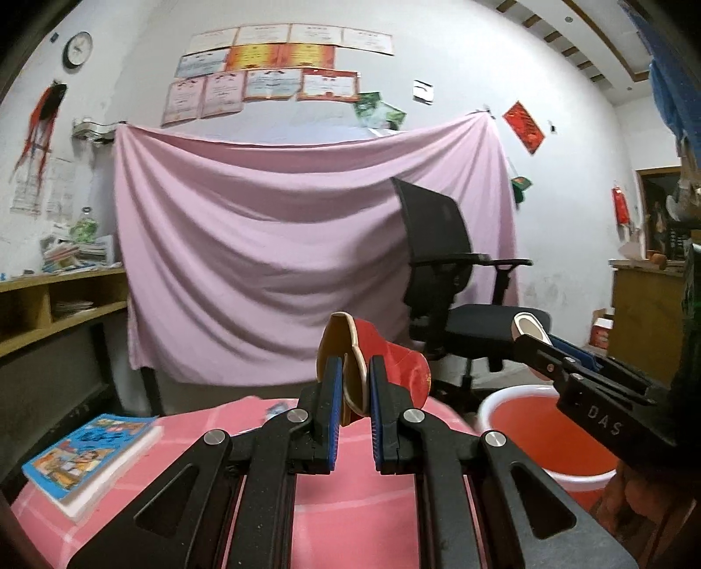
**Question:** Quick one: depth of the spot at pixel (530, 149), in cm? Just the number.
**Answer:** 123.2

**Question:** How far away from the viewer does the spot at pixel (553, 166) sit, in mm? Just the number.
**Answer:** 1291

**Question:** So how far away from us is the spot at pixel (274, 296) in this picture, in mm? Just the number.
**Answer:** 960

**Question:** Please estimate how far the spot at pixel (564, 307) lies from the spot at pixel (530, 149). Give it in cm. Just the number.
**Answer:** 108.0

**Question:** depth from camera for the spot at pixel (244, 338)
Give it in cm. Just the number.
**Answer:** 93.8

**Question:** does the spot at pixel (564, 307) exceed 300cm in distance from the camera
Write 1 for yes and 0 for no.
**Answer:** 0

